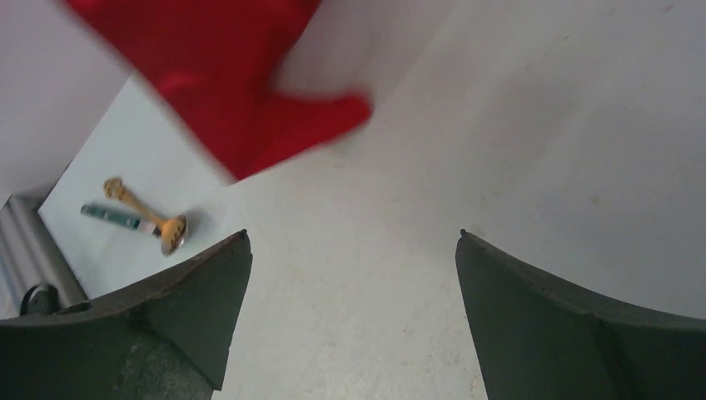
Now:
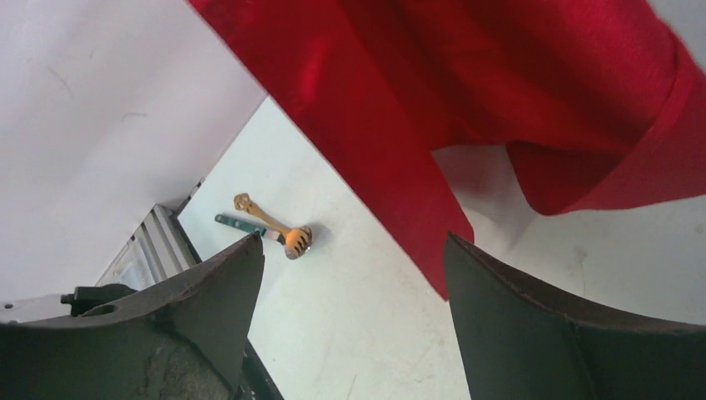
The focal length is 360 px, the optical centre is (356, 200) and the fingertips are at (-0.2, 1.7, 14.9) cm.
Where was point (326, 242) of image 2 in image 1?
[209, 232]
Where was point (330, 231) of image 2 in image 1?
[212, 218]
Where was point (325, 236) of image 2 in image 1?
[206, 224]
